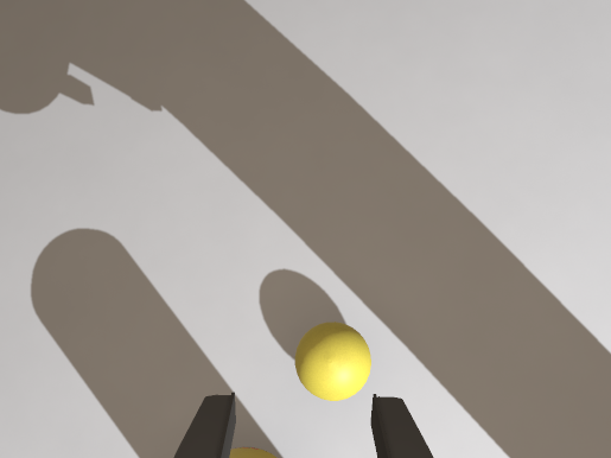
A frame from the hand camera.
What's the range from the camera to the ball at x=332, y=361, in millimeters?
224 millimetres.
Note to self: check how much farther point x=342, y=67 is from the camera than point x=160, y=446. Use millimeters.
57 millimetres.
Which is closer to the camera if you compare point x=77, y=55 and point x=489, y=161?
Point x=489, y=161.
Range to point x=522, y=17, in millimeters?
313 millimetres.
What's the z-distance of point x=351, y=191 from the camera, in millimeters?
294 millimetres.
How far do you reckon point x=489, y=161 is from the ball at x=332, y=361, in millimeters?
166 millimetres.
In this picture, how far from the camera is point x=427, y=286, in millimeters?
270 millimetres.
Length of the straight line joining point x=427, y=286 and point x=522, y=17, in millimeters?
205 millimetres.
